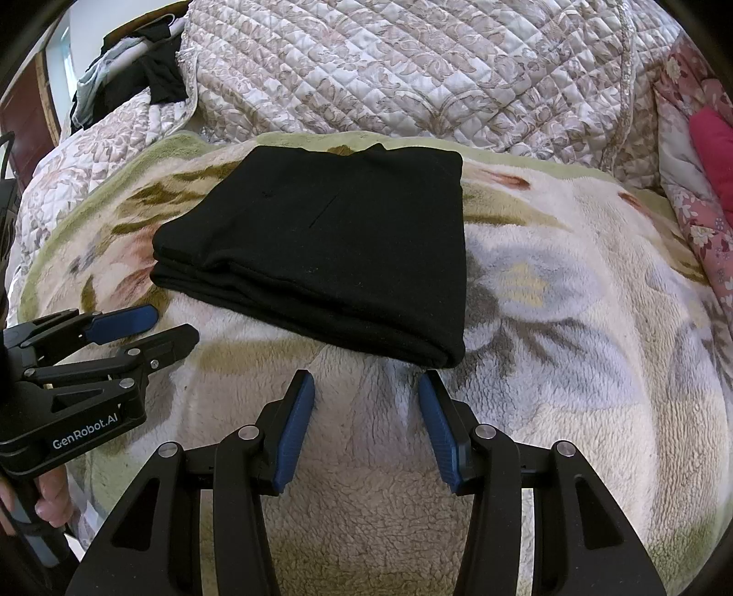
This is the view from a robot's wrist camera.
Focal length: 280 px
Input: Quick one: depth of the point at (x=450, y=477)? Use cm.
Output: 6.6 centimetres
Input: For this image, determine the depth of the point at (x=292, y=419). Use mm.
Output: 85 millimetres
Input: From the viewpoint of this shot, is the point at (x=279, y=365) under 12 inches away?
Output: yes
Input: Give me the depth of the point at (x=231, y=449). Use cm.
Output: 6.6 centimetres
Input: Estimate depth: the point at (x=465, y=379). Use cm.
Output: 12.0 centimetres
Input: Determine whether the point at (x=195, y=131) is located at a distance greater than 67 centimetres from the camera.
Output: no
